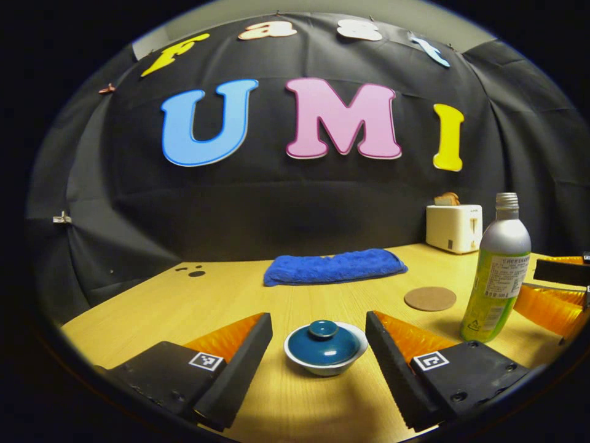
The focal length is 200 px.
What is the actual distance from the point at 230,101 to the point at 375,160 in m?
0.511

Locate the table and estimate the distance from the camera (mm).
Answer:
(171, 307), 312 mm

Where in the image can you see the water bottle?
[495, 277]

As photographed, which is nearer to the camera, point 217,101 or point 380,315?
point 380,315

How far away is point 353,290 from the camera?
0.375 metres

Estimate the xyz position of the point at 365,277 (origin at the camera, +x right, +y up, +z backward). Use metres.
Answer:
(0.163, -0.150, -0.423)

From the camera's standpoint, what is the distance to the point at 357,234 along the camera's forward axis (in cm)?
63.8

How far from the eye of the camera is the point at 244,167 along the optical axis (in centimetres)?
55.7

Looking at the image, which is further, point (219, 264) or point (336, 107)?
point (219, 264)

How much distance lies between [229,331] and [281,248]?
534mm

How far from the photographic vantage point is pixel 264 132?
0.532m

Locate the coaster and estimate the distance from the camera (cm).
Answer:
(429, 298), 25.8 cm

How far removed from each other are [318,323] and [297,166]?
503mm

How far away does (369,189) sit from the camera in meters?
0.595

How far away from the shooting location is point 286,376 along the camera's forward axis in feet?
0.490

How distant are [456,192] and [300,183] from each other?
61.3 cm

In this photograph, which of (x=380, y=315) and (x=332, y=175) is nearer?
(x=380, y=315)

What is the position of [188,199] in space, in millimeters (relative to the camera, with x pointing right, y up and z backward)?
(-345, 84, -571)

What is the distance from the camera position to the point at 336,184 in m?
0.589

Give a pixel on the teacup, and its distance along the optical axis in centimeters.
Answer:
(326, 351), 13.0 centimeters

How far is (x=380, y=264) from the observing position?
0.439m

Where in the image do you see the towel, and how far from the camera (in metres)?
[334,266], 0.472 metres

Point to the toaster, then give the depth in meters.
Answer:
[453,227], 0.466 meters
